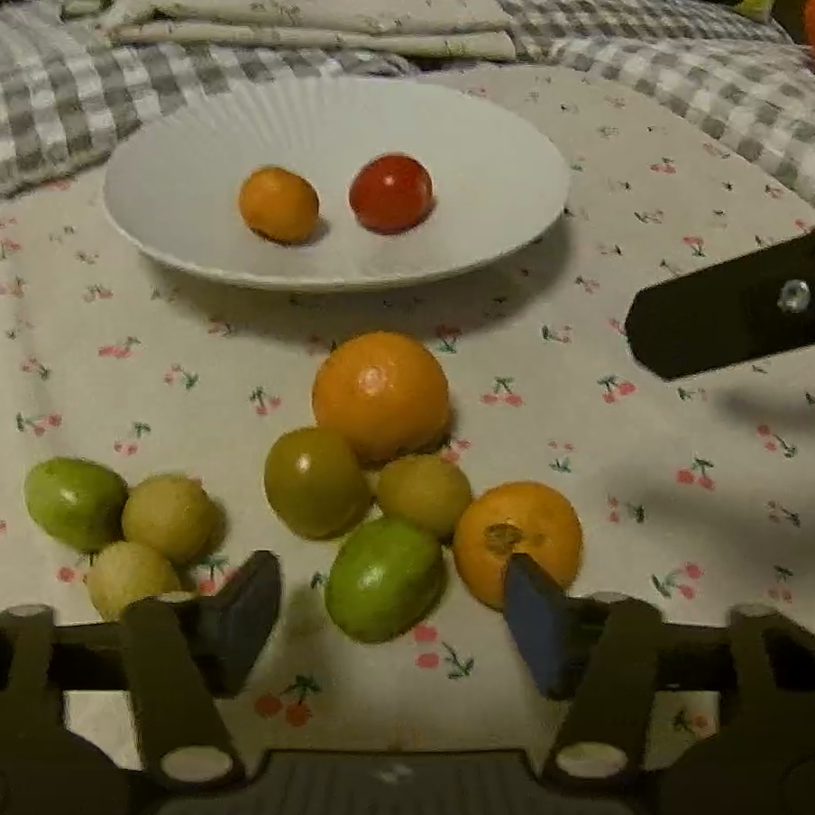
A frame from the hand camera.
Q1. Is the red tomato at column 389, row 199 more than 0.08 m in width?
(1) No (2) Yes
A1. (1) No

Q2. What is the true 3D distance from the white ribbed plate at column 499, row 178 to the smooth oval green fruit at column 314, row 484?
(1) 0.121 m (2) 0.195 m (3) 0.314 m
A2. (2) 0.195 m

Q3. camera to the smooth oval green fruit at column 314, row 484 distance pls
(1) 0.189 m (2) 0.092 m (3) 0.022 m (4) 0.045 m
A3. (1) 0.189 m

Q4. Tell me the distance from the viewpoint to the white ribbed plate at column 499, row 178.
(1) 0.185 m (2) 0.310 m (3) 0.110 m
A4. (2) 0.310 m

